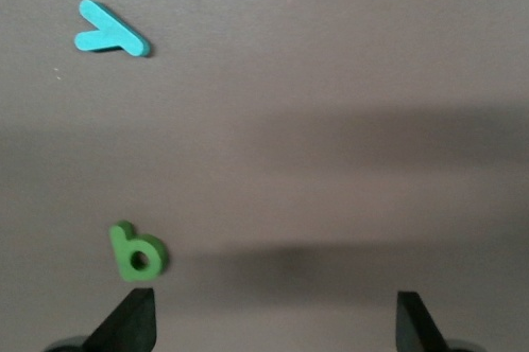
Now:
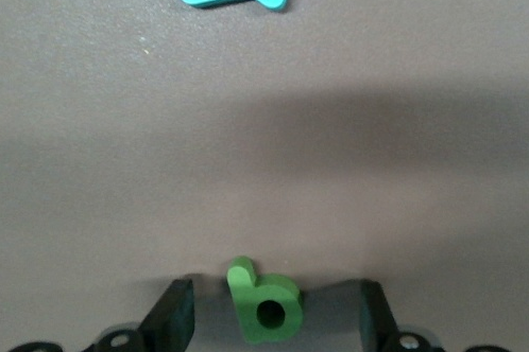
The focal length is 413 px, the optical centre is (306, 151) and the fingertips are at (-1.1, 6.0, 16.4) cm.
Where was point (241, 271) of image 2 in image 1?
[119, 230]
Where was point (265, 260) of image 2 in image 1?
[141, 224]
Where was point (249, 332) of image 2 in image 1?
[124, 272]
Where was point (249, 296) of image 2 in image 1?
[123, 247]
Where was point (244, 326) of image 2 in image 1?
[121, 268]
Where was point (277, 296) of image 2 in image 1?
[144, 248]
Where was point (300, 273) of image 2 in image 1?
[167, 234]
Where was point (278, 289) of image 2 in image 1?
[145, 244]
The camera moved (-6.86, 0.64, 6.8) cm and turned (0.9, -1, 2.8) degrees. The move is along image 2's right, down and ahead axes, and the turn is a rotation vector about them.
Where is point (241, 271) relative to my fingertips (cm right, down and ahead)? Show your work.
In image 1: (119, 230)
Lens distortion: small
Without the rotation = (119, 230) rotated by (-0.9, 1, -2.8) degrees = (131, 245)
Shift in x = 131 - 241 = -110 px
Pixels from centre = 131 - 306 = -175 px
Depth = (focal length * move right - pixels from centre * move ahead) / shift = (413 * (-6.86) - (-175) * 6.8) / (-110) = (-2833.18 - (-1190)) / (-110) = -1643.18 / (-110) = 14.9 cm
Right of the camera = (x - centre x) * depth / focal length = (241 - 306) * 14.9 / 413 = -2.3 cm
Down from the camera = (y - centre y) * depth / focal length = (271 - 151) * 14.9 / 413 = 4.3 cm
From the fingertips = (right, down, depth) - fingertips = (-2.3, 4.3, 14.9) - (-1.1, 6.0, 16.4) = (-1.2, -1.7, -1.5) cm
Between the fingers? maybe
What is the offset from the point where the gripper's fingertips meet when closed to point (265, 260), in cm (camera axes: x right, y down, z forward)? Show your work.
In image 1: (141, 224)
Lens distortion: small
Without the rotation = (141, 224) rotated by (-0.9, 1, -2.8) degrees = (153, 238)
Shift in x = 153 - 265 = -112 px
Pixels from centre = 153 - 306 = -153 px
Depth = (focal length * move right - pixels from centre * move ahead) / shift = (413 * (-6.86) - (-153) * 6.8) / (-112) = (-2833.18 - (-1040.4)) / (-112) = -1792.78 / (-112) = 16.0 cm
Right of the camera = (x - centre x) * depth / focal length = (265 - 306) * 16.0 / 413 = -1.6 cm
Down from the camera = (y - centre y) * depth / focal length = (260 - 151) * 16.0 / 413 = 4.2 cm
From the fingertips = (right, down, depth) - fingertips = (-1.6, 4.2, 16.0) - (-1.1, 6.0, 16.4) = (-0.5, -1.8, -0.4) cm
Between the fingers? maybe
